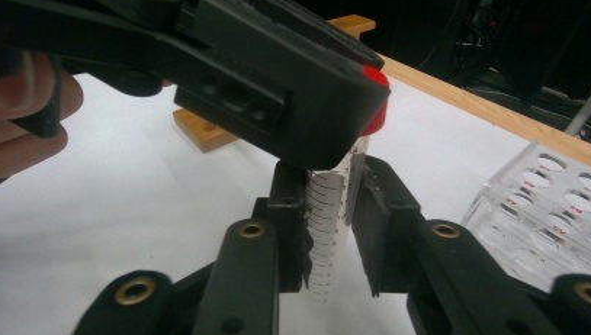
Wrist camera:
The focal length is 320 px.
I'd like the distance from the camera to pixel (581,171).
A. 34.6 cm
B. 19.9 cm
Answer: B
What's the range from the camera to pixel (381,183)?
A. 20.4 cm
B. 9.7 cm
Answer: B
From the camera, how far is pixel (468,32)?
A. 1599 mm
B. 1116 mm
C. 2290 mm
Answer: A
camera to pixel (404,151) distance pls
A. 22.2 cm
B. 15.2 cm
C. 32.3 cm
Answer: C
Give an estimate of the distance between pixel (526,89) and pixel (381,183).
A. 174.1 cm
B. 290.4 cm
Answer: A
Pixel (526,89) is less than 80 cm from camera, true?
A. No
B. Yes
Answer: A
